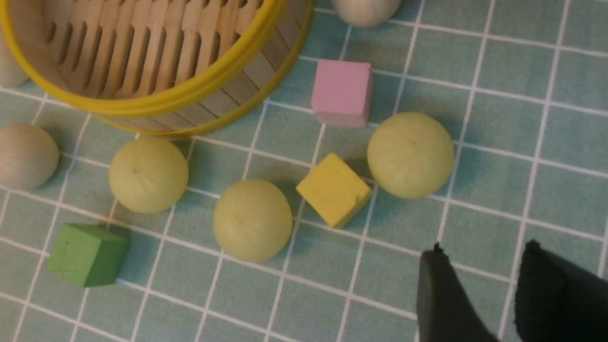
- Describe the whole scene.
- Round pale and yellowish buns and a few colored blocks are spread over a blue-green surface with a white grid. A slatted basket with a yellow rim sits at the upper left. Dark gripper fingers reach in at the lower right.
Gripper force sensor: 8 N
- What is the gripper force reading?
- 8 N
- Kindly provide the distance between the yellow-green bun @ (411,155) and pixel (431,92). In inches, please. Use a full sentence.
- Taking depth into account, the yellow-green bun @ (411,155) and pixel (431,92) are 2.6 inches apart.
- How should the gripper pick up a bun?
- Close gently around its sides so it isn't squashed or dented.
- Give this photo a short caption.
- Buns and blocks beside a steamer basket
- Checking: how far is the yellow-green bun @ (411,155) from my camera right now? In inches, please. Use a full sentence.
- Looking through the camera, the yellow-green bun @ (411,155) is about 10.3 inches away.
